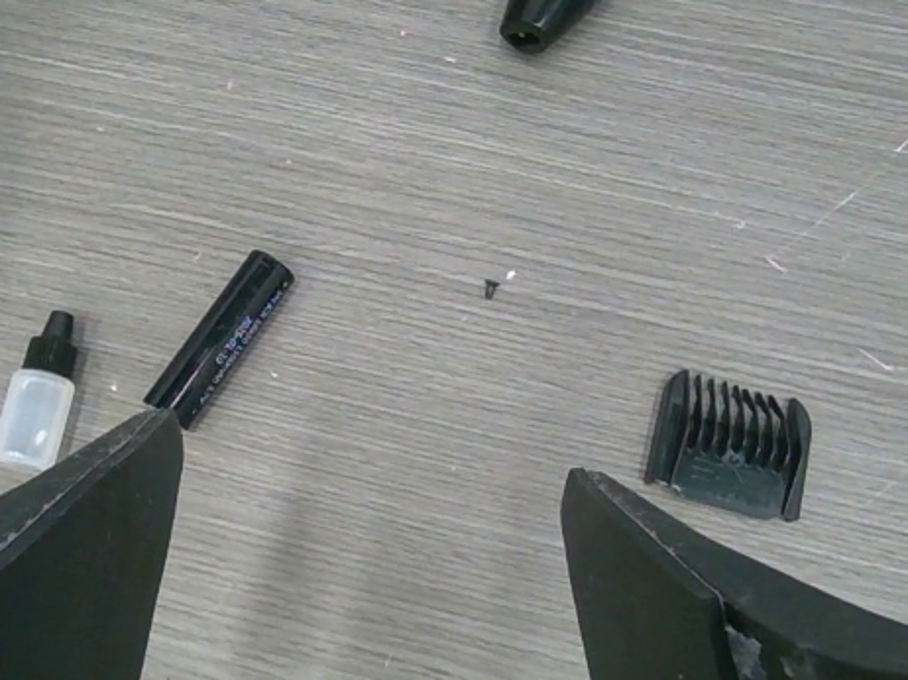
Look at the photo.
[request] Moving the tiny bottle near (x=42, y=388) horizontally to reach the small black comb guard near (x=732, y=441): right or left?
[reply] right
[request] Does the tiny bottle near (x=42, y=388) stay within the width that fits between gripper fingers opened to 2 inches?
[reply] yes
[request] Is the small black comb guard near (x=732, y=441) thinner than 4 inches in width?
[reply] yes
